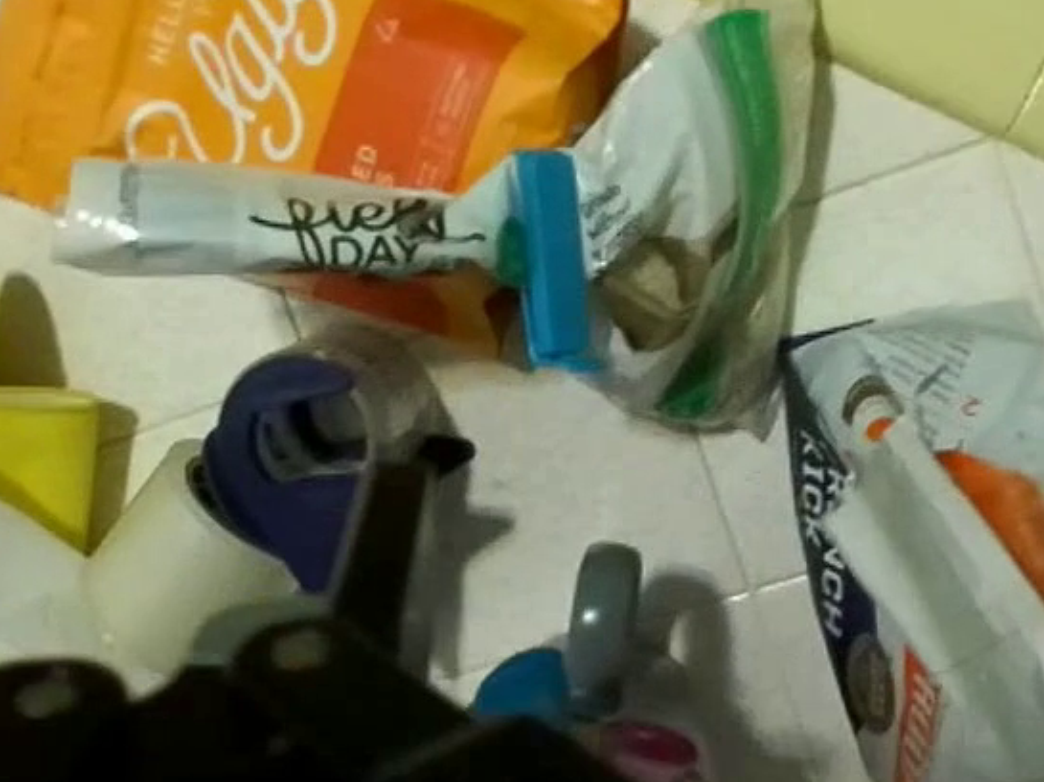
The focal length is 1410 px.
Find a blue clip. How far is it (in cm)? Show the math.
Position in the image: (554, 259)
Edge pixels: (534, 150), (564, 370)
Size in the image = √((564 - 534)² + (370 - 150)²) = 222 px
True size ≈ 5.7 cm
Depth = focal length × true size / size in the image = 1410 × 5.7 / 222 = 36.2 cm
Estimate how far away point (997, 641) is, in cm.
27.2
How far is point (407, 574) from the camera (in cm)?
13.2
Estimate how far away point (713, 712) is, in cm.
45.2
